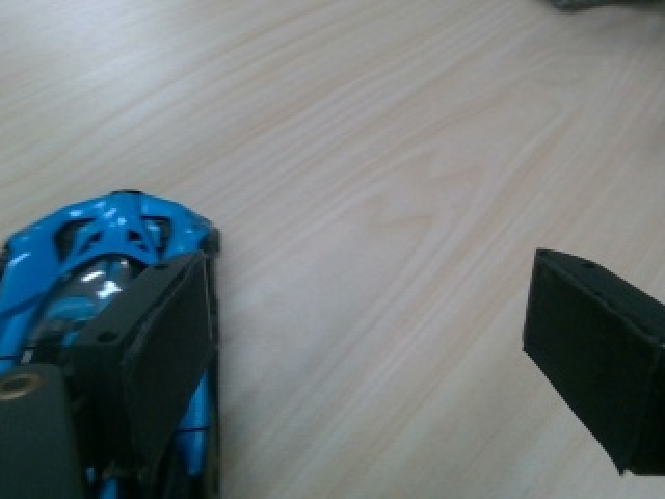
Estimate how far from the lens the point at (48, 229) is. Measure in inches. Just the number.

6

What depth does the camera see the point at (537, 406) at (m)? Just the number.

0.17

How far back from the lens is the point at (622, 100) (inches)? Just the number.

10

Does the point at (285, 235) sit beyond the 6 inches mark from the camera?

Yes.

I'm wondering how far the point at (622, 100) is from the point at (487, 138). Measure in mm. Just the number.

96

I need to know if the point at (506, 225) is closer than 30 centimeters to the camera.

Yes.

